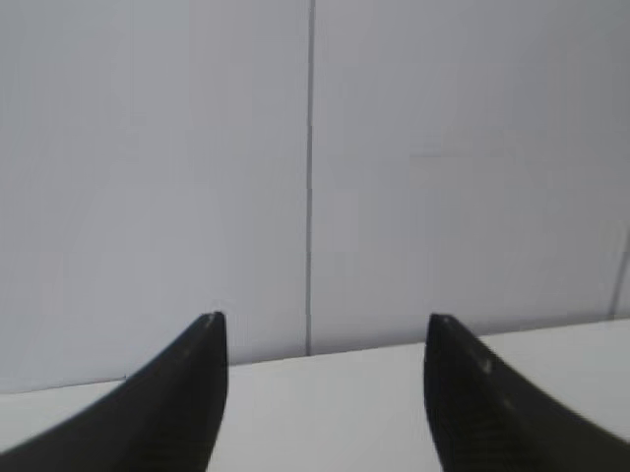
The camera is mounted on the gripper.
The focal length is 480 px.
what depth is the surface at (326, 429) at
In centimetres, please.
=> approximately 42.3 cm
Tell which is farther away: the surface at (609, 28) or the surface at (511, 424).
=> the surface at (609, 28)
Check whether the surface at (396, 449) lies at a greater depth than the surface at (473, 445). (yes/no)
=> yes
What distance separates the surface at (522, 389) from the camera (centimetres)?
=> approximately 8.3 cm
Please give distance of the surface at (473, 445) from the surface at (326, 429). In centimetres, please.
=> approximately 36.6 cm
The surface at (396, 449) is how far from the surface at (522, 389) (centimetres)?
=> approximately 35.7 cm
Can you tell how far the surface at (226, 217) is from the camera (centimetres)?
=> approximately 50.1 cm
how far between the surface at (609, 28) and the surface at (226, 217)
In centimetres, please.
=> approximately 45.3 cm
